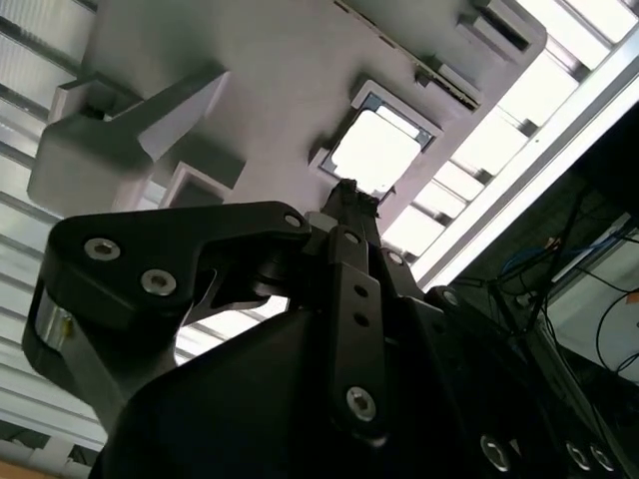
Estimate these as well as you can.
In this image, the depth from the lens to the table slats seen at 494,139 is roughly 254 millimetres.
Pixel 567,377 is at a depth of 1035 millimetres.
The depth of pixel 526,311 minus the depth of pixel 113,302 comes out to 1054 millimetres.
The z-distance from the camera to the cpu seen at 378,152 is 238 millimetres.
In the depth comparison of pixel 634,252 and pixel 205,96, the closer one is pixel 205,96.
